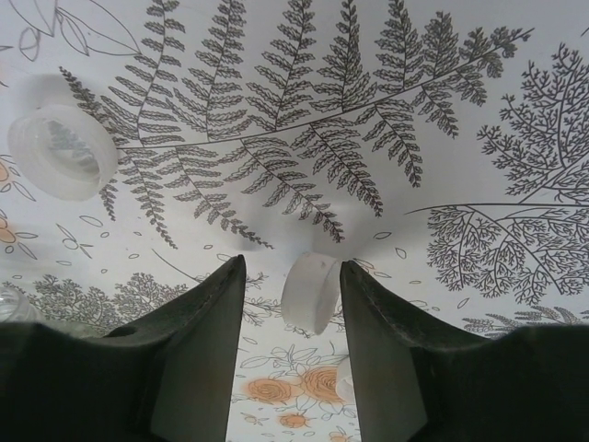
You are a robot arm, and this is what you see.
Depth reading at point (397, 208)?
Estimated at 0.136 m.

Depth reading at point (456, 226)?
Estimated at 0.138 m.

Depth reading at point (377, 402)?
Estimated at 0.080 m.

Depth reading at point (254, 41)?
Estimated at 0.107 m.

